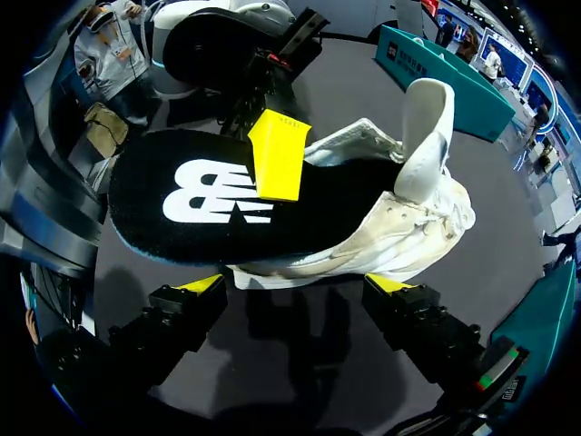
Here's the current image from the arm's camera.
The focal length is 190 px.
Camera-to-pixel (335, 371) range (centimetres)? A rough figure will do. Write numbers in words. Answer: fourteen centimetres
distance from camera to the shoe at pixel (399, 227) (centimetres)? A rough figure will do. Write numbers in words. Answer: ten centimetres
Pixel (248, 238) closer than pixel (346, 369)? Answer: yes
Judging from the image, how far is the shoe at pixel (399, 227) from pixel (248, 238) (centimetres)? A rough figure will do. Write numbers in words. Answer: eight centimetres
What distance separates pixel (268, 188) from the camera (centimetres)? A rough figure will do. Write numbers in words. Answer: eight centimetres
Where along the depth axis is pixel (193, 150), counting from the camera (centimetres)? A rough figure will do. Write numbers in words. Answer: seven centimetres
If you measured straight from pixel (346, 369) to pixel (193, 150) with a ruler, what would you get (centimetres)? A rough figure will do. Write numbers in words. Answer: twenty-two centimetres
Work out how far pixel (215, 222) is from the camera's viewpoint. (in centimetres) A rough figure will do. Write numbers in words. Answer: seven centimetres
